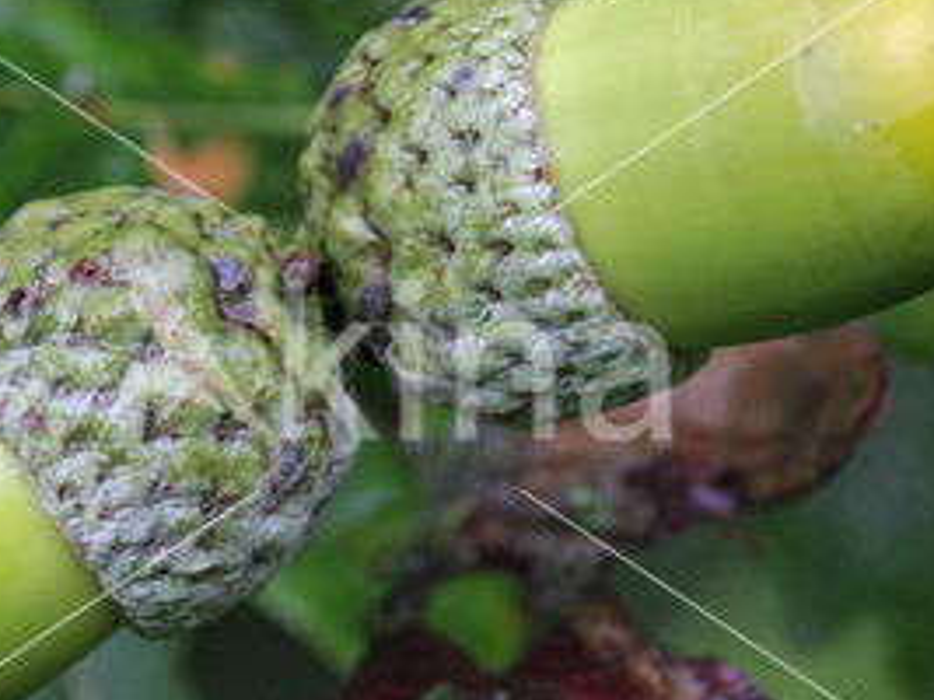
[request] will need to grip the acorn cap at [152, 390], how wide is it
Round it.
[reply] Something like 2cm.
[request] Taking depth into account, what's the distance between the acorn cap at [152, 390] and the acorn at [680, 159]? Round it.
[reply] roughly 2cm
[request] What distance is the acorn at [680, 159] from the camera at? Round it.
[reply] Approximately 12cm.
